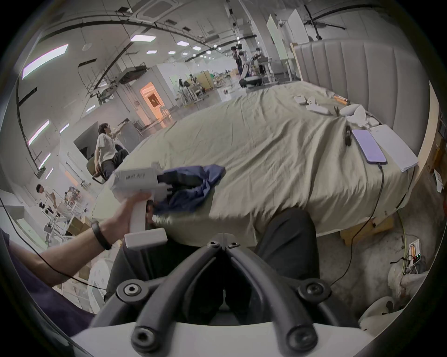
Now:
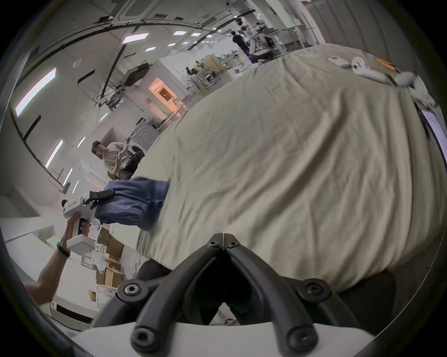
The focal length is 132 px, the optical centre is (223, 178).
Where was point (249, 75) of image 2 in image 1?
[233, 102]
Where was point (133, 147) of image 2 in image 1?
[115, 145]
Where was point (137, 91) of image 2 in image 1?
[129, 91]
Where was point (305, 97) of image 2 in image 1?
[263, 125]
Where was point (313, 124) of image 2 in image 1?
[261, 140]
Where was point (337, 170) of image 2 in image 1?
[266, 161]
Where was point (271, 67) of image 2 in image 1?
[251, 98]
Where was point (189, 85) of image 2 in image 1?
[178, 96]
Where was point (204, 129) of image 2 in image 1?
[192, 138]
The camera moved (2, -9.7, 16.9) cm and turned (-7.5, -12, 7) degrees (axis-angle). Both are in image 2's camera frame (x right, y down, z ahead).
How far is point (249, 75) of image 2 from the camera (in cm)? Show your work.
In image 1: (233, 102)
Lens distortion: too large to triangulate
Estimated depth: about 62.8 cm
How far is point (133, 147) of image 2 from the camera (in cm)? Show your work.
In image 1: (115, 145)
Lens distortion: too large to triangulate
Estimated depth: about 249.6 cm
